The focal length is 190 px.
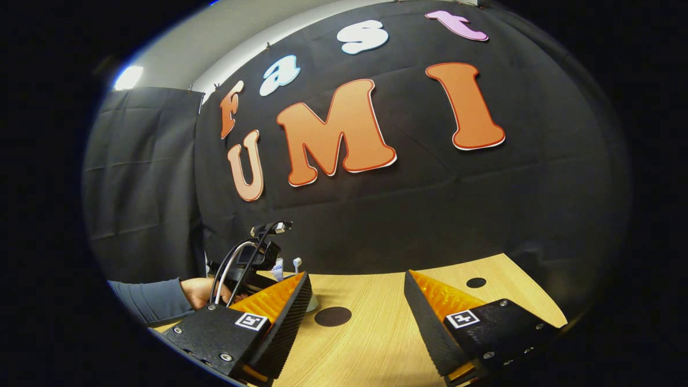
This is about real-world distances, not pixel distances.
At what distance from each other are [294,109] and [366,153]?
30.6 cm

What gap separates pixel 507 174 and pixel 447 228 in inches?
8.78

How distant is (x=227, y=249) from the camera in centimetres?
76.6

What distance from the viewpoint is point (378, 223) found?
0.484 metres

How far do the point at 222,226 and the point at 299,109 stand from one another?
71.0cm

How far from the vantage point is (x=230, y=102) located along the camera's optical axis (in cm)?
72.1

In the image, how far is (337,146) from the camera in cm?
49.2

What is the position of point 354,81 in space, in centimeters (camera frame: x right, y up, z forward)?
(2.3, 36.2, 44.1)

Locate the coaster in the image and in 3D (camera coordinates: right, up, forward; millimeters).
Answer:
[333, 316], at (-30, -319, 341)

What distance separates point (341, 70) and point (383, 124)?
25.4cm

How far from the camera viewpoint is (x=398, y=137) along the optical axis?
0.419 metres

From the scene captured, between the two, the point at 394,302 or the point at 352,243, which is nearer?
the point at 394,302

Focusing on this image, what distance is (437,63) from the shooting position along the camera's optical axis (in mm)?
329

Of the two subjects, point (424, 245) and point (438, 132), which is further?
point (424, 245)

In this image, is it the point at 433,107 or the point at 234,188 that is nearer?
the point at 433,107

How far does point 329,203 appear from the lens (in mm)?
534

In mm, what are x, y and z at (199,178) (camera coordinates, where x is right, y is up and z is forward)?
(-793, 90, 790)

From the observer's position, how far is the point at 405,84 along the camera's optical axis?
1.260ft
